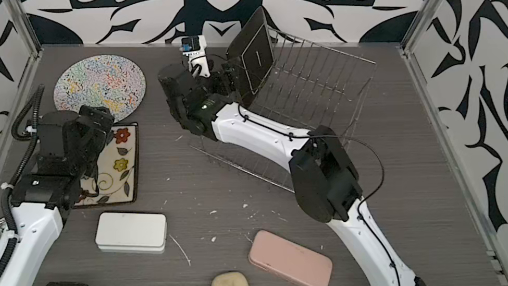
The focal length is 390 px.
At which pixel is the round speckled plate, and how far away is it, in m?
(117, 83), 1.138 m
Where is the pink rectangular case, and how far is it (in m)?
(310, 267), 0.802 m
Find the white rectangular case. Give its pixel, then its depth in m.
(119, 233), 0.831 m
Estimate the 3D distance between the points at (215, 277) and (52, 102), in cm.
63.4
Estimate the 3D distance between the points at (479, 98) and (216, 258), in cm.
74.0
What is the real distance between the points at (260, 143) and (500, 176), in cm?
64.4
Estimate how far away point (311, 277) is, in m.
0.790
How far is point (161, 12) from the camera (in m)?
1.188
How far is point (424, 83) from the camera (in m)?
1.221
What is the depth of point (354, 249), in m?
0.645
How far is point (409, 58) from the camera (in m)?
1.284
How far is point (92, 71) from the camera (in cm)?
116.7
